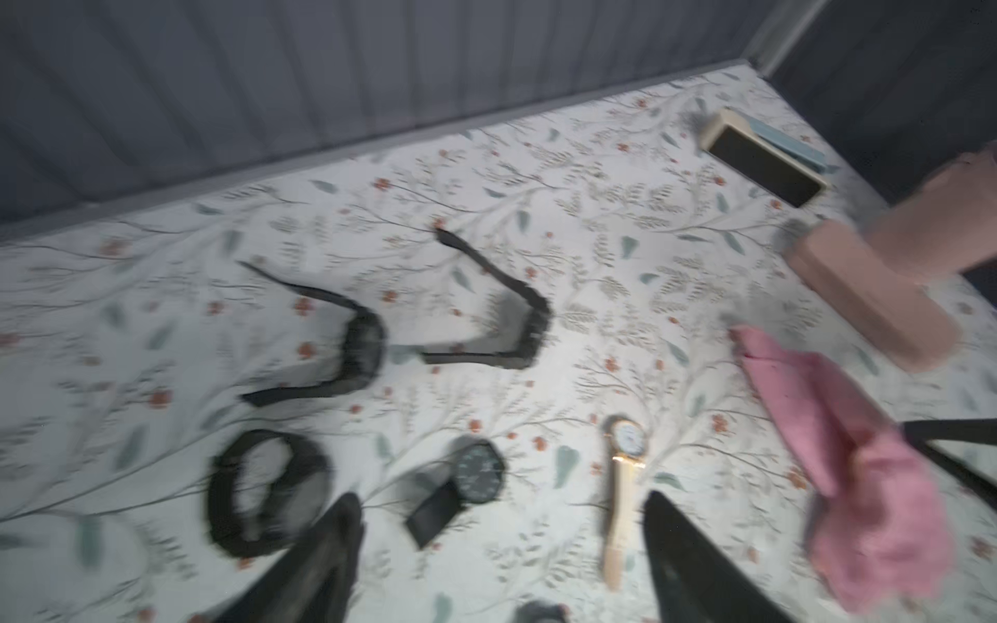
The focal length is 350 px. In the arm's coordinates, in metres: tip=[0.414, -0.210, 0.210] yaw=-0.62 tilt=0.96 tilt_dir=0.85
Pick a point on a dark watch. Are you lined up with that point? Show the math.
Dark watch: at (472, 485)
Going straight down, the gripper lands at: (463, 507)
Offset right in the picture ≈ 0.007 m
Offset up in the picture ≈ 0.013 m
Picture right, in the arm's axes = (cos(yaw), sin(yaw)) = (cos(-0.62), sin(-0.62)) = (0.814, -0.581)
Picture up, in the arm's axes = (-sin(yaw), cos(yaw)) = (0.581, 0.814)
Move = offset right × picture right + offset up × picture up = 0.007 × (0.814, -0.581) + 0.013 × (0.581, 0.814) = (0.013, 0.007) m
Target = tip + move = (0.414, -0.210) + (0.013, 0.007) = (0.427, -0.203) m
Distance to move = √(0.013² + 0.007²) = 0.015 m
Lined up (within 0.02 m)? 0.015 < 0.02, so yes
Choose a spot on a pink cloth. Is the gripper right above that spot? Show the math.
Pink cloth: at (880, 541)
Going straight down, the gripper lands at: (463, 507)
Offset right in the picture ≈ 0.310 m
Offset up in the picture ≈ -0.022 m
Picture right, in the arm's axes = (cos(yaw), sin(yaw)) = (cos(-0.62), sin(-0.62)) = (0.814, -0.581)
Picture up, in the arm's axes = (-sin(yaw), cos(yaw)) = (0.581, 0.814)
Move = offset right × picture right + offset up × picture up = 0.310 × (0.814, -0.581) + (-0.022) × (0.581, 0.814) = (0.240, -0.198) m
Target = tip + move = (0.414, -0.210) + (0.240, -0.198) = (0.654, -0.408) m
Distance to move = √(0.240² + (-0.198)²) = 0.311 m
Lined up (within 0.02 m)? 0.311 ≥ 0.02, so no
